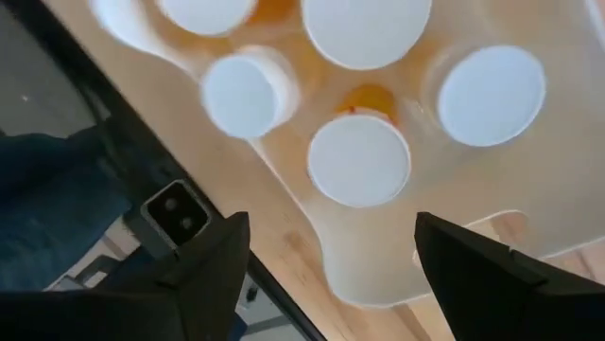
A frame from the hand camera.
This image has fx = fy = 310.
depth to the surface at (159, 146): 24.1 centimetres
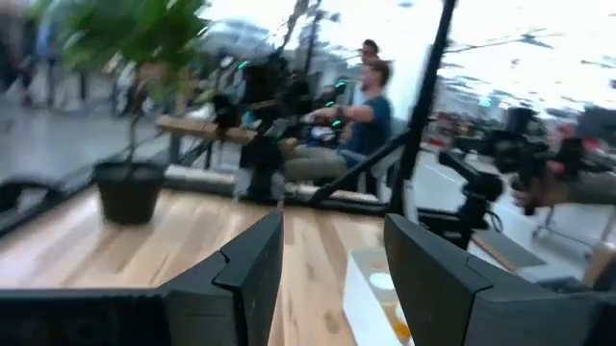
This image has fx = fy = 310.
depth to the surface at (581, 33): 347.2 centimetres
